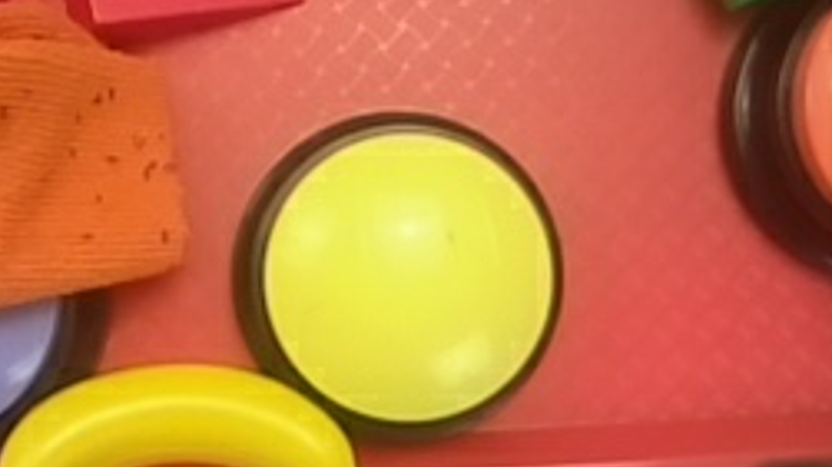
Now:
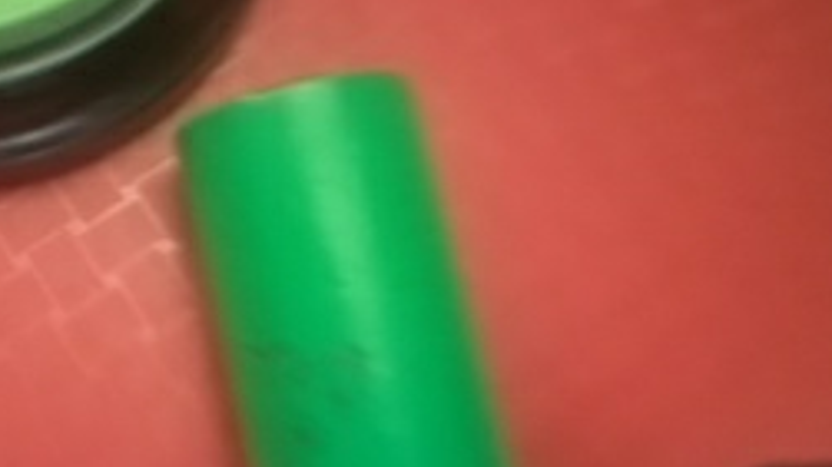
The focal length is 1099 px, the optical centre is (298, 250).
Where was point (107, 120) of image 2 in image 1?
out of view
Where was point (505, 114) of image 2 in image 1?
out of view
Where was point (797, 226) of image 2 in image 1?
out of view
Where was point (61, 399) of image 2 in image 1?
out of view
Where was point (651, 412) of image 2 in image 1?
out of view
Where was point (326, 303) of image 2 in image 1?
out of view
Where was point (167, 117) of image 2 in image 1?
out of view
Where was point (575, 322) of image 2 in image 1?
out of view
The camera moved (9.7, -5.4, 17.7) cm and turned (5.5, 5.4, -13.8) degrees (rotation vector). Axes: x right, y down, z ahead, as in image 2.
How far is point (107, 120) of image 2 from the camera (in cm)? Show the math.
Match in image 1: out of view, so can't triangulate
Estimated depth ≈ 13.6 cm
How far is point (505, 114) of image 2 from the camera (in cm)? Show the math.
Match in image 1: out of view, so can't triangulate
Estimated depth ≈ 15.6 cm
